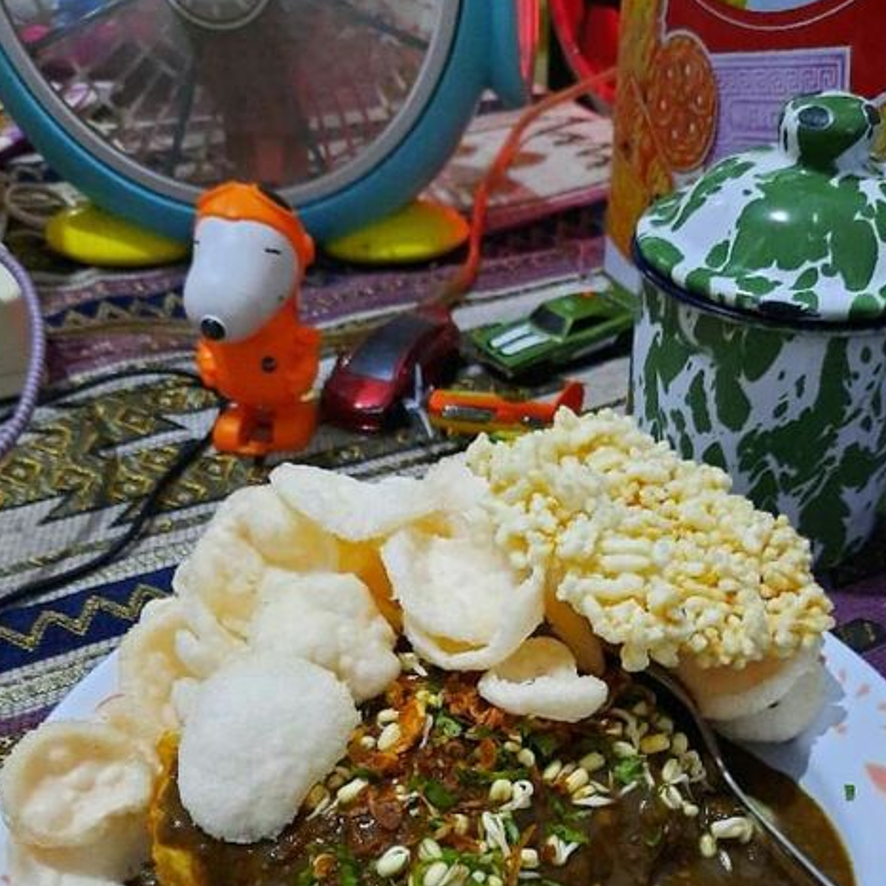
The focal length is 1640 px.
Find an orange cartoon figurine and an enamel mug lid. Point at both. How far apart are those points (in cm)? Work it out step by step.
Orange cartoon figurine: pixel (253, 319), depth ≈ 52.5 cm
Enamel mug lid: pixel (807, 228), depth ≈ 46.1 cm
Difference across the image ≈ 16.6 cm
Depth difference = 52.5 − 46.1 = 6.4 cm
Distance = √(difference across the image² + depth difference²) = √(16.6² + 6.4²) = 17.8 cm
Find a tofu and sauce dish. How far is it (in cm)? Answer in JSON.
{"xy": [463, 828], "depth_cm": 36.0}
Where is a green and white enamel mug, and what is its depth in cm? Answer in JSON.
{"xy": [809, 323], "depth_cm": 46.0}
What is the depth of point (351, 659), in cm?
37.1
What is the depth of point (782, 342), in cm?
47.0
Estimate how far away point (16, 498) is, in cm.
54.8
